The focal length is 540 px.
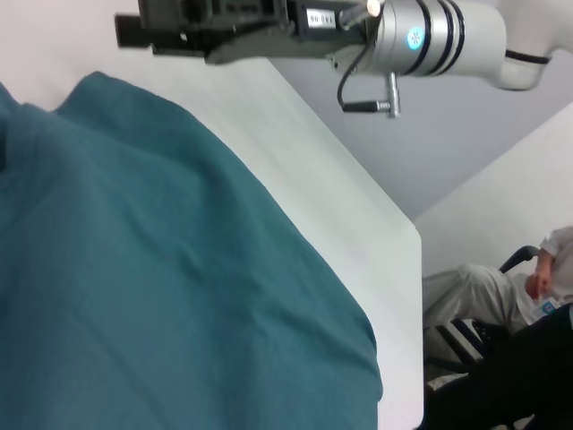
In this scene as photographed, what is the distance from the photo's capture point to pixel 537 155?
7.233 feet

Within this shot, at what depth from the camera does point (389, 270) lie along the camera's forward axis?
55.7 centimetres

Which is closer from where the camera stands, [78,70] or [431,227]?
[78,70]

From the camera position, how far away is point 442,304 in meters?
2.078

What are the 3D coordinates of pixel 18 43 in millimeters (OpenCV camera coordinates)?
(-158, -106, 331)

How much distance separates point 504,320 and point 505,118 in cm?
149.5

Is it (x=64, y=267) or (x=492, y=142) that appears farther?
(x=492, y=142)

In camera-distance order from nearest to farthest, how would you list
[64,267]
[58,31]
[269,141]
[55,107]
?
1. [64,267]
2. [55,107]
3. [58,31]
4. [269,141]

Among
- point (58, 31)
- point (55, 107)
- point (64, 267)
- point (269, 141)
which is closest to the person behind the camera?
point (64, 267)

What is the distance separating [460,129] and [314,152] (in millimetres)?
233

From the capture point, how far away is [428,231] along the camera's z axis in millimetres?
2439

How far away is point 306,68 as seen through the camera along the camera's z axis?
0.755 m

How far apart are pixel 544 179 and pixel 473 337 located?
729 millimetres

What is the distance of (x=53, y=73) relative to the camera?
338 mm

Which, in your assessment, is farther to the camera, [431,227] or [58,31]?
[431,227]

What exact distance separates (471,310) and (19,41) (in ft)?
6.467

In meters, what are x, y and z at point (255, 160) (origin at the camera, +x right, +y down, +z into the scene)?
(-0.022, -0.051, 0.483)

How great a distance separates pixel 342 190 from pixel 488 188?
1.876 metres

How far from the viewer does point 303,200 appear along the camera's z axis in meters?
0.506

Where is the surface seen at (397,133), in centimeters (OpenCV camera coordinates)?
(16.2, -11.8, 75.5)

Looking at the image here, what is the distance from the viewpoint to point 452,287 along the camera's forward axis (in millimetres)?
2041

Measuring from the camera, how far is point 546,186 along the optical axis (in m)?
2.247

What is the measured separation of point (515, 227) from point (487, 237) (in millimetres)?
120
